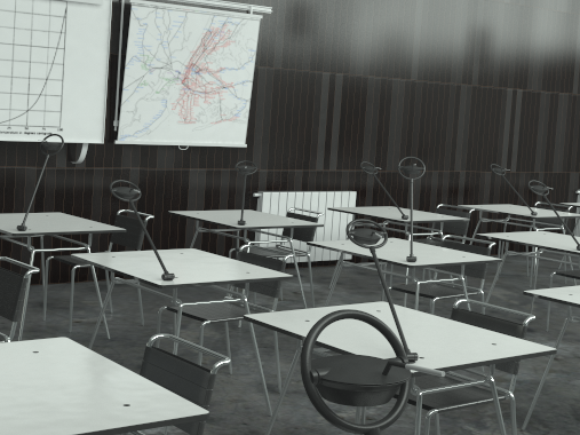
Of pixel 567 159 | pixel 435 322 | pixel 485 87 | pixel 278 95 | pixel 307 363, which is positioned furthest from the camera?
pixel 567 159

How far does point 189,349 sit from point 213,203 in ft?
8.79

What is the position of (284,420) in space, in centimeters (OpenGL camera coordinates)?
(-2, -93, -471)

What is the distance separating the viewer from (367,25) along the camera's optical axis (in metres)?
9.20

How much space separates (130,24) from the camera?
763 centimetres

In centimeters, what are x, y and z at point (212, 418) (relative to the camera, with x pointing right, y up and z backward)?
(-35, -91, -469)

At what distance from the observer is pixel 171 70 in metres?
7.91

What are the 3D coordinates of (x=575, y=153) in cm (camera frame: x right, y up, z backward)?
(320, 71, -1123)

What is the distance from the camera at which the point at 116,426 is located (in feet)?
8.01

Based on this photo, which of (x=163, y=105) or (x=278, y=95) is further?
(x=278, y=95)

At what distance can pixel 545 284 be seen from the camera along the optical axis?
8921 mm

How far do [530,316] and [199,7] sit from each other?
5.07m

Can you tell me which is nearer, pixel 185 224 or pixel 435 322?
pixel 435 322

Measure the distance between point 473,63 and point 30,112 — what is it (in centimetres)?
475

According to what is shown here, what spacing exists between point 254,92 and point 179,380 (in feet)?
18.8

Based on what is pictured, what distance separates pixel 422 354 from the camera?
10.8 ft

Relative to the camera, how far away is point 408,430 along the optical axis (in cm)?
465

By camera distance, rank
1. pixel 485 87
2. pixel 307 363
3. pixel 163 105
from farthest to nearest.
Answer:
pixel 485 87 → pixel 163 105 → pixel 307 363

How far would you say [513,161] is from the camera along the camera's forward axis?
10.6m

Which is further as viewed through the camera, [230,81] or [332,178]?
[332,178]

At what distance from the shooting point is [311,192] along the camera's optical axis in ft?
29.4

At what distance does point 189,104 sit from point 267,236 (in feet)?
4.54

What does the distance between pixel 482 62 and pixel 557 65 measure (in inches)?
47.1
